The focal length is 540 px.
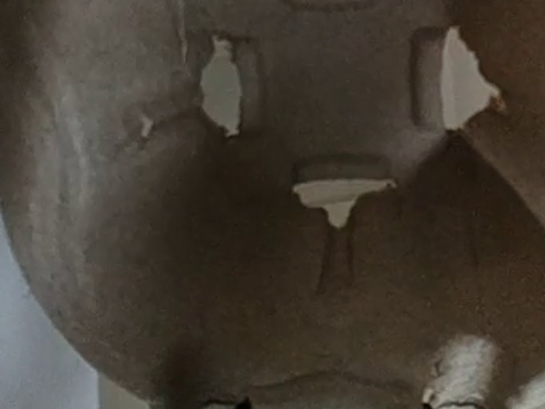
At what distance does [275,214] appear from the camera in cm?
11.0

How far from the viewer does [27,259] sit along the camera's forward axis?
0.270 ft

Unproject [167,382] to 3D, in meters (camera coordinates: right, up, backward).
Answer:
(-0.019, -0.032, -0.091)

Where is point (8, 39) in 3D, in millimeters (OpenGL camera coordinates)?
(-40, 24, -72)

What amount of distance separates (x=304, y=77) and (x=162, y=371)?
62 mm

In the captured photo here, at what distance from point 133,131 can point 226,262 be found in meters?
0.031

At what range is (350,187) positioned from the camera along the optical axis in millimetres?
111

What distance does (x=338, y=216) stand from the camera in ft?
0.349

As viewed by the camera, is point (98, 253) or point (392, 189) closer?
point (98, 253)

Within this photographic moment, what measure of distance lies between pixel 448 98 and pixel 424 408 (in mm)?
59

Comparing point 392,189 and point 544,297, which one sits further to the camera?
point 392,189

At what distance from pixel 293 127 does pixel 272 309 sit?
38 mm

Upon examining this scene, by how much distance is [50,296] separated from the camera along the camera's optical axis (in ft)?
0.276

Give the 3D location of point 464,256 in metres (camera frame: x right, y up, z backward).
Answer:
(0.035, -0.010, -0.096)

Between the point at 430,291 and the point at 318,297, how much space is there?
0.065 ft

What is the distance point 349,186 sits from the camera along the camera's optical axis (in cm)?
11.1

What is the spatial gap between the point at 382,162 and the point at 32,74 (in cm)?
7.0

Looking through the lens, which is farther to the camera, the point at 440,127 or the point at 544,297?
the point at 440,127

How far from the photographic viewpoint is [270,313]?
0.094 metres

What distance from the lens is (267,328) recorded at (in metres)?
0.092

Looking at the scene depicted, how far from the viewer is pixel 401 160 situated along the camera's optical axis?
0.356 feet
